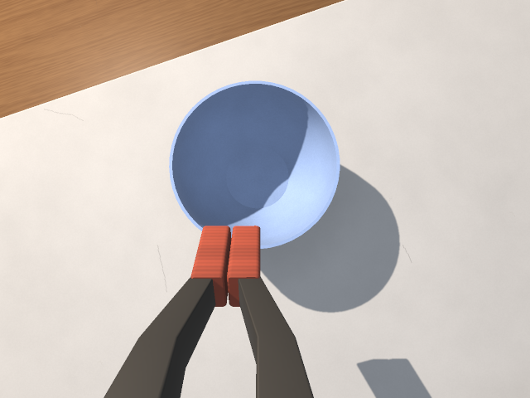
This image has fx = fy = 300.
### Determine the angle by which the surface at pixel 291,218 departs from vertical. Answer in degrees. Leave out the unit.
31

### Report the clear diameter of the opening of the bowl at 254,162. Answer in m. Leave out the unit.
0.08

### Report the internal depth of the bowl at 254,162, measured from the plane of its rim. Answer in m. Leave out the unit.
0.04

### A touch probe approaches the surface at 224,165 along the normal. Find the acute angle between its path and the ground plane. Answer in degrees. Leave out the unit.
47

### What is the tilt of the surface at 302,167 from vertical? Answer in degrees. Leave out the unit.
40

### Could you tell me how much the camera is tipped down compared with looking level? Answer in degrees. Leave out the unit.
84

